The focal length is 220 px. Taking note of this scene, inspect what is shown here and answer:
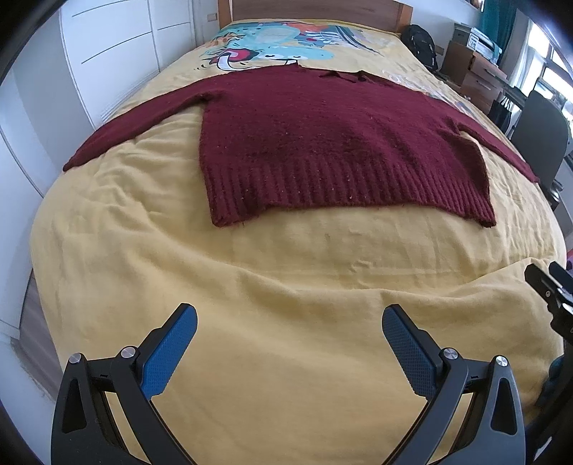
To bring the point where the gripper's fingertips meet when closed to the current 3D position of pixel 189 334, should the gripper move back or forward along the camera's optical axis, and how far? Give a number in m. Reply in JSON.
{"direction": "back", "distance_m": 0.038}

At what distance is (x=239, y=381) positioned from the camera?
0.392ft

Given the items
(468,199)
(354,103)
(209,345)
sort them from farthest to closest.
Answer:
(354,103), (468,199), (209,345)

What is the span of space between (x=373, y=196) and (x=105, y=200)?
29.5cm

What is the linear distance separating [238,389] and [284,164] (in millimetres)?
193

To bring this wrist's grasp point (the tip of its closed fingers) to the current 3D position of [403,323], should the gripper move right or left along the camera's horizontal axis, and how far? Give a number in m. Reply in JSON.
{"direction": "right", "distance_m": 0.051}

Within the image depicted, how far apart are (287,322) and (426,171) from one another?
0.221m

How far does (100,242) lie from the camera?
0.534ft

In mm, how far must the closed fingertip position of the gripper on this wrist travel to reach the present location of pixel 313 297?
30

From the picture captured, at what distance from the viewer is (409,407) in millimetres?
108

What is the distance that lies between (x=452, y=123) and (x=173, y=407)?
540 mm

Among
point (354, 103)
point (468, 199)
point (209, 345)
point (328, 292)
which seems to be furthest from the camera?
point (354, 103)

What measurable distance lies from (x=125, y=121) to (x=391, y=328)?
49.1 cm

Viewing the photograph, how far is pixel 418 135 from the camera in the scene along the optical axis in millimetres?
243

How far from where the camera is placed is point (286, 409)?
0.112 m

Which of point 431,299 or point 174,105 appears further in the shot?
point 174,105

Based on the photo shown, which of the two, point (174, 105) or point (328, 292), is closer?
point (328, 292)

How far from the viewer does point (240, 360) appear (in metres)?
0.129

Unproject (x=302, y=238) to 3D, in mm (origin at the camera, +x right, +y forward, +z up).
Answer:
(12, 171, 2)

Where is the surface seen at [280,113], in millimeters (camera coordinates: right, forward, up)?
(-9, 246, 161)

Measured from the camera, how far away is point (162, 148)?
9.13 inches

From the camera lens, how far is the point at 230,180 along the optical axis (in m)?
0.194

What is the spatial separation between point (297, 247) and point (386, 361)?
115 mm

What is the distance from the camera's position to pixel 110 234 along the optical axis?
168mm

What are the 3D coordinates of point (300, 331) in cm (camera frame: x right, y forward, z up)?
(0.9, 14.5, -6.5)

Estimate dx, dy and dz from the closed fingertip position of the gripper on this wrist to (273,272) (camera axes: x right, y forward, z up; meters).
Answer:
(-0.010, 0.029, 0.011)
